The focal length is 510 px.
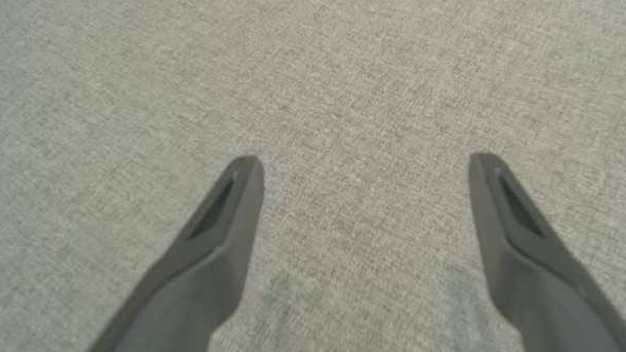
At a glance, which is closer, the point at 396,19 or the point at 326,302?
the point at 326,302

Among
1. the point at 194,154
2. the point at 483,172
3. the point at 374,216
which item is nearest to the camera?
the point at 483,172

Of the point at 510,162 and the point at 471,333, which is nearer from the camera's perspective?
the point at 471,333

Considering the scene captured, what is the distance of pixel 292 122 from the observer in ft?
0.57

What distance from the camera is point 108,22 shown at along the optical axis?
0.706 feet

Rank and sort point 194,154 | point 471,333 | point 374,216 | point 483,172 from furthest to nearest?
point 194,154
point 374,216
point 471,333
point 483,172

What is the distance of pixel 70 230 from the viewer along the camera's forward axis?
164 millimetres

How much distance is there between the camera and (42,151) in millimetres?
183

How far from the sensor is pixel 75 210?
168mm

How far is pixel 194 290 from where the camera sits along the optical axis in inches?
3.15

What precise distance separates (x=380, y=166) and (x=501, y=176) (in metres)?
0.06

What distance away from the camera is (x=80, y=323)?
149mm

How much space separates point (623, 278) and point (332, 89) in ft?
0.34

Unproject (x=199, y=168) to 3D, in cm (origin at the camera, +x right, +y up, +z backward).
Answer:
(-3.6, 0.3, -16.8)

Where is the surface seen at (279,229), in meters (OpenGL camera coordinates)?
(-0.009, -0.016, -0.153)

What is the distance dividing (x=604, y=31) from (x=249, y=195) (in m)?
0.15

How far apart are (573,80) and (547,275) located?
115 millimetres

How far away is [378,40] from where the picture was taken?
0.19 metres

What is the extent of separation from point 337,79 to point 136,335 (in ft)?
0.42

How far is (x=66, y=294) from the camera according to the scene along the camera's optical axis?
0.15 m

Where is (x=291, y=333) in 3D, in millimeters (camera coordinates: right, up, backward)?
(-5, -41, -138)

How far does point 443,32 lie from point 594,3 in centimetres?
6.2

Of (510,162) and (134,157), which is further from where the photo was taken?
(134,157)
